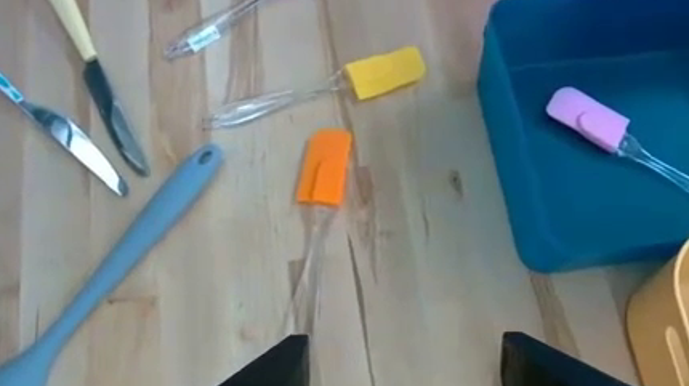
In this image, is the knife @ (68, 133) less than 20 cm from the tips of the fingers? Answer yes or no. No
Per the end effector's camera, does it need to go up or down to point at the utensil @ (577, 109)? Up
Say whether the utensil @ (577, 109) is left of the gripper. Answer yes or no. No
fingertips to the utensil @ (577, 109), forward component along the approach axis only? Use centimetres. 31.2 cm
